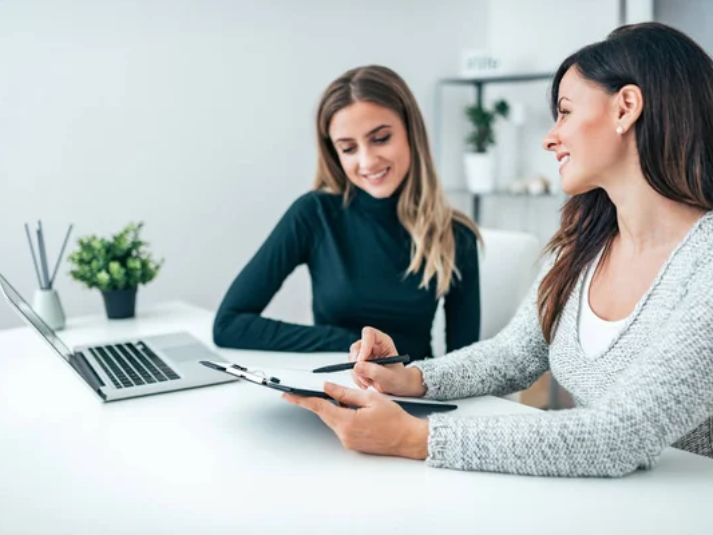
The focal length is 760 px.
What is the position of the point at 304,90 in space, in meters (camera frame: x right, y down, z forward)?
(-0.21, -0.72, 3.08)

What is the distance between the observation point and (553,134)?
1143mm

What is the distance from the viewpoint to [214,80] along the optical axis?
112 inches

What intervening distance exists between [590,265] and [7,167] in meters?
1.93

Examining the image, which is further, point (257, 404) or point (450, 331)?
point (450, 331)

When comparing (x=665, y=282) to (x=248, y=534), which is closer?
(x=248, y=534)

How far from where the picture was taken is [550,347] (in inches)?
48.4

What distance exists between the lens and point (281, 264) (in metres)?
1.79

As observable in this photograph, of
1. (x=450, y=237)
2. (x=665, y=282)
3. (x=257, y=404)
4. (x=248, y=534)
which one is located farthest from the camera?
(x=450, y=237)

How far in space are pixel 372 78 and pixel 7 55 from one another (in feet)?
4.20

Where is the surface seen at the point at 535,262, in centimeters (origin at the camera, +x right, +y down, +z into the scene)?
(50, -1, 212)

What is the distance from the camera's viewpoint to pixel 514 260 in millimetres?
2119

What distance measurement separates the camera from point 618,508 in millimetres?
820

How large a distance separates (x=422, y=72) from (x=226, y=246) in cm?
125

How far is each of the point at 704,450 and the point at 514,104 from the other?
277 cm

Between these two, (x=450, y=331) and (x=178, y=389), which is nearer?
(x=178, y=389)

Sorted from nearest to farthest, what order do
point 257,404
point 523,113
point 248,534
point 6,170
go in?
1. point 248,534
2. point 257,404
3. point 6,170
4. point 523,113

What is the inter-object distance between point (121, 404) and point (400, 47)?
8.27 ft

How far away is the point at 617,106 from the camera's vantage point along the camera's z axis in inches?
41.9

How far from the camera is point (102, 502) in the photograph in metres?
0.87

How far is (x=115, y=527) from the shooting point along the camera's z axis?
81 centimetres

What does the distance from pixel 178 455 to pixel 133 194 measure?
6.08ft

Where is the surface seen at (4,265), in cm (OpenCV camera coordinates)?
(-113, -1, 245)
